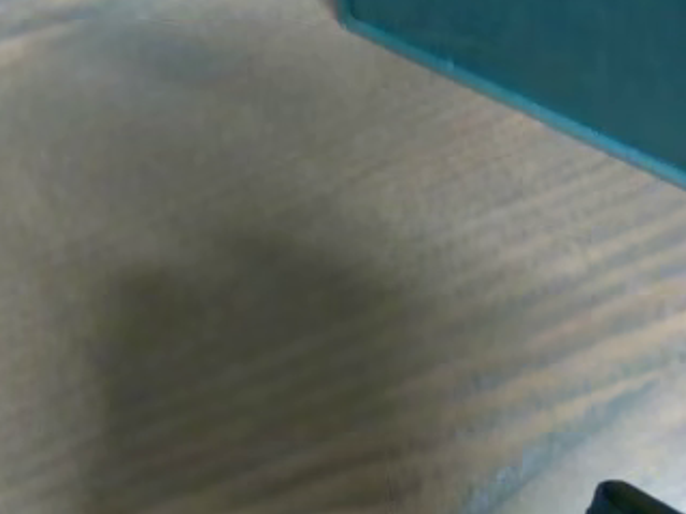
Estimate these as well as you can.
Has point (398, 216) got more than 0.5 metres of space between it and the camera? No
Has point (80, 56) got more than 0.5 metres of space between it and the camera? No
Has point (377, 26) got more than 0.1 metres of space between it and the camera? Yes
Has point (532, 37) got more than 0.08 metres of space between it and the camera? Yes
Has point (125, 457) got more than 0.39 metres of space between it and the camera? No
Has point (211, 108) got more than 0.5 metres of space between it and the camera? No
